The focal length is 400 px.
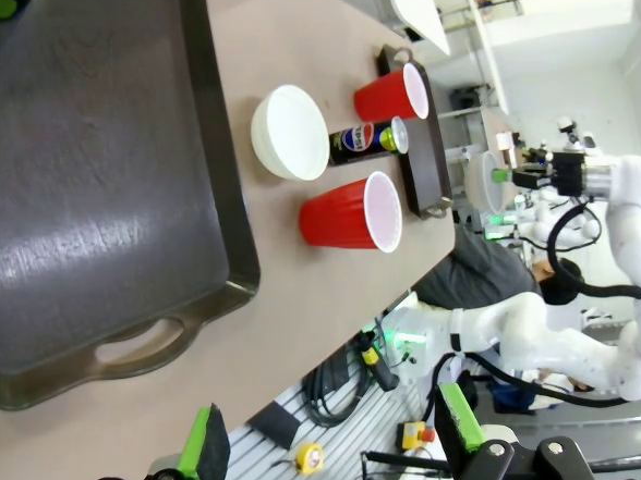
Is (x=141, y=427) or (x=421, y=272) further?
(x=421, y=272)

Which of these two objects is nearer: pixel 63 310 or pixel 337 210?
pixel 63 310

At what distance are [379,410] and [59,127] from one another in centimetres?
94.8

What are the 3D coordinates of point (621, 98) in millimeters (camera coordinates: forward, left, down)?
(3259, -3342, -1592)

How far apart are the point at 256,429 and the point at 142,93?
1.747ft

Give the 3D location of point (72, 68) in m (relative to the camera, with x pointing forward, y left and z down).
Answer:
(0.270, 0.211, -0.151)

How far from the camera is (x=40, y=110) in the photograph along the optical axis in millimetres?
246

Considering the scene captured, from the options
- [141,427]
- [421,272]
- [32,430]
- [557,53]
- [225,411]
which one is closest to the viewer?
[32,430]

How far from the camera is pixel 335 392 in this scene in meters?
0.800

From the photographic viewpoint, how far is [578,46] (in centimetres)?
307.0

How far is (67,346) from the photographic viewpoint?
0.842 feet

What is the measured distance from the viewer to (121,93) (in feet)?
1.040

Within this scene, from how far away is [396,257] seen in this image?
74.6 centimetres

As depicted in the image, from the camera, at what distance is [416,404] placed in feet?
3.753

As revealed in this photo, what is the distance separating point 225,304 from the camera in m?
0.385

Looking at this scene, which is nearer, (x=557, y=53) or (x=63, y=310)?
(x=63, y=310)

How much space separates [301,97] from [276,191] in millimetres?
120

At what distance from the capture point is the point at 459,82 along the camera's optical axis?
12.969ft

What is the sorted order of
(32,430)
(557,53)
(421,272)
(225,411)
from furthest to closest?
1. (557,53)
2. (421,272)
3. (225,411)
4. (32,430)

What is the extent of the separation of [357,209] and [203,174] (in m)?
0.172

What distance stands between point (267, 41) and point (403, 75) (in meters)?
0.217

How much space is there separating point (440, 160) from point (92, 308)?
2.935 feet

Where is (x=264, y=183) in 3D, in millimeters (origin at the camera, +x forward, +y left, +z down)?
(466, 67, -68)
